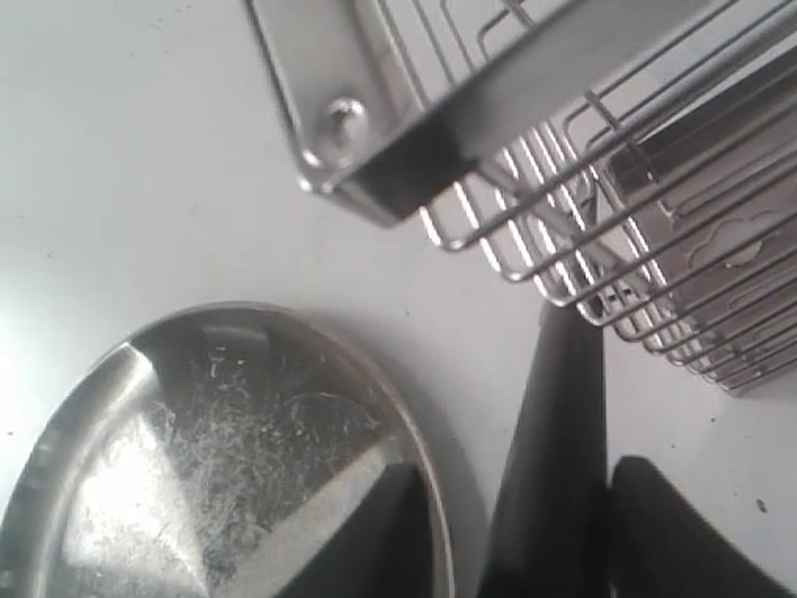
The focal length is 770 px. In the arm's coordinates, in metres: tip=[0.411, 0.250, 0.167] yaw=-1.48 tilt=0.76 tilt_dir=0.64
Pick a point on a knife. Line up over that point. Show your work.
Knife: at (547, 518)
Going straight down, the gripper lands at: (700, 561)
Gap right in the picture ≈ 0.011 m (measured parallel to the ground, though from here the point appears left of the landing spot)
Gap up in the picture ≈ 0.005 m
Picture right, in the arm's axes = (cos(yaw), sin(yaw)) = (cos(-1.48), sin(-1.48)) = (0.091, -0.996)
Picture up, in the arm's axes = (-sin(yaw), cos(yaw)) = (0.996, 0.091)
Move = gap right × picture right + gap up × picture up = 0.011 × (0.091, -0.996) + 0.005 × (0.996, 0.091) = (0.006, -0.011) m
Target = tip + move = (0.411, 0.250) + (0.006, -0.011) = (0.417, 0.239) m
Length of the move = √(0.006² + (-0.011)²) = 0.013 m
Lined up to begin with (within 0.02 m)? 0.013 < 0.02, so yes
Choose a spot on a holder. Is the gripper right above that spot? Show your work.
Holder: at (533, 86)
Going straight down, the gripper lands at: (700, 561)
Gap right in the picture ≈ 0.022 m (measured parallel to the ground, though from here the point appears left of the landing spot)
Gap up in the picture ≈ 0.052 m
Picture right, in the arm's axes = (cos(yaw), sin(yaw)) = (cos(-1.48), sin(-1.48)) = (0.091, -0.996)
Picture up, in the arm's axes = (-sin(yaw), cos(yaw)) = (0.996, 0.091)
Move = gap right × picture right + gap up × picture up = 0.022 × (0.091, -0.996) + 0.052 × (0.996, 0.091) = (0.054, -0.017) m
Target = tip + move = (0.411, 0.250) + (0.054, -0.017) = (0.465, 0.233) m
Length of the move = √(0.054² + (-0.017)²) = 0.057 m
Lined up (within 0.02 m)? 0.057 ≥ 0.02, so no
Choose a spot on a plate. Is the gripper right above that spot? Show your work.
Plate: at (110, 501)
Going straight down, the gripper lands at: (700, 561)
Gap right in the picture ≈ -0.283 m
Gap up in the picture ≈ 0.024 m
Picture right, in the arm's axes = (cos(yaw), sin(yaw)) = (cos(-1.48), sin(-1.48)) = (0.091, -0.996)
Picture up, in the arm's axes = (-sin(yaw), cos(yaw)) = (0.996, 0.091)
Move = gap right × picture right + gap up × picture up = -0.283 × (0.091, -0.996) + 0.024 × (0.996, 0.091) = (-0.002, 0.284) m
Target = tip + move = (0.411, 0.250) + (-0.002, 0.284) = (0.409, 0.534) m
Length of the move = √((-0.002)² + 0.284²) = 0.284 m
Lined up (within 0.02 m)? 0.284 ≥ 0.02, so no
